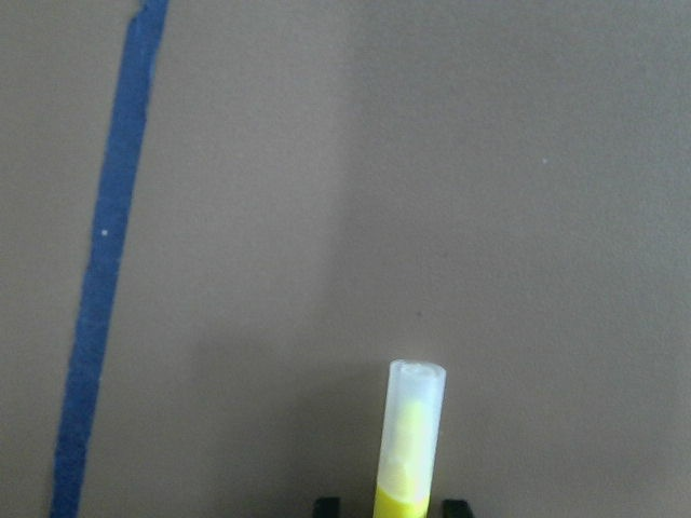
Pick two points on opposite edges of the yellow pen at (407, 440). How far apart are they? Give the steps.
Physical span ≈ 1.5 cm
Edge pixels: (382, 438), (435, 444)
Span in pixels = √((435 − 382)² + (444 − 438)²) = 53 px
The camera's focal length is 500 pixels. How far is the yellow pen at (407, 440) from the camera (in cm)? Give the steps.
Depth = focal length × physical span ÷ span in pixels = 500 × 1.5 ÷ 53 = 14.2 cm
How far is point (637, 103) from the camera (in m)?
0.139
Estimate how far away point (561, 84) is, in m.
0.139
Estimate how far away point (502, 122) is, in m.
0.140
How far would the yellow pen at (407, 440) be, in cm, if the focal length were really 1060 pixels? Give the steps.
Depth = focal length × physical span ÷ span in pixels = 1060 × 1.5 ÷ 53 = 30.0 cm
